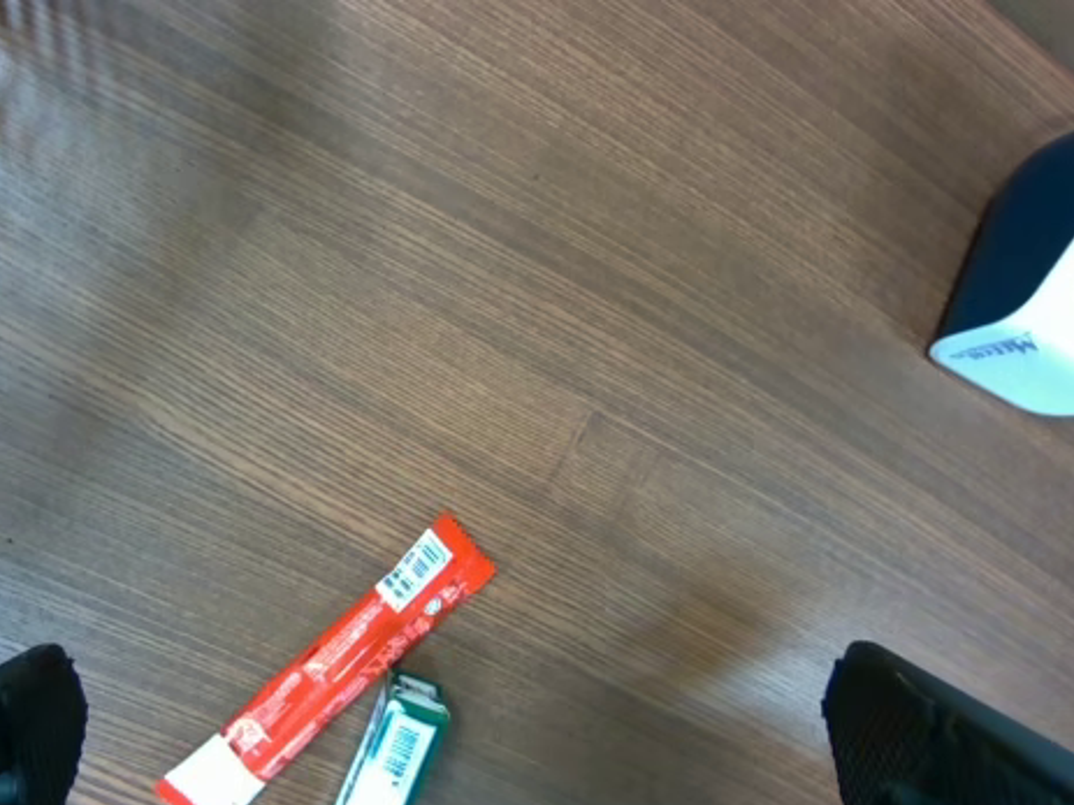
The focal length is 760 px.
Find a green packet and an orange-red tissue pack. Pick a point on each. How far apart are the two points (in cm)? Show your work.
Green packet: at (407, 722), depth ≈ 28.1 cm
Orange-red tissue pack: at (212, 785), depth ≈ 29.7 cm
Gap across the image ≈ 8.5 cm
Depth gap = 29.7 - 28.1 = 1.6 cm
Distance = √(gap across the image² + depth gap²) = √(8.5² + 1.6²) = 8.6 cm
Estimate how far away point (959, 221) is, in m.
0.378
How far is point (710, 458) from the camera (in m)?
0.348
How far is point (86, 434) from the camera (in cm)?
29.0
